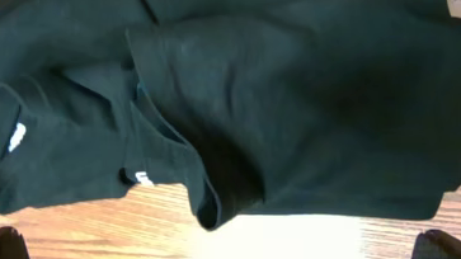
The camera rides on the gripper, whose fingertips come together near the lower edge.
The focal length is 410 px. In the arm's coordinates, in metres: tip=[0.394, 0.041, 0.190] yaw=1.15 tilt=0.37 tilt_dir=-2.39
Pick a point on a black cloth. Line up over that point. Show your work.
Black cloth: pixel (268, 93)
Where the gripper would land: (315, 81)
Error right in the picture ≈ -0.026 m
Error up in the picture ≈ -0.008 m
Picture right, in the arm's axes = (cos(yaw), sin(yaw)) = (cos(1.15), sin(1.15)) = (0.408, 0.913)
Picture up, in the arm's axes = (-sin(yaw), cos(yaw)) = (-0.913, 0.408)
Move = error right * picture right + error up * picture up = -0.026 * (0.408, 0.913) + (-0.008) * (-0.913, 0.408) = (-0.003, -0.027) m
Target = tip + move = (0.394, 0.041) + (-0.003, -0.027) = (0.391, 0.014) m
Length of the move = sqrt((-0.003)^2 + (-0.027)^2) = 0.027 m
Lined up before the move (within 0.02 m)? 0.027 >= 0.02, so no
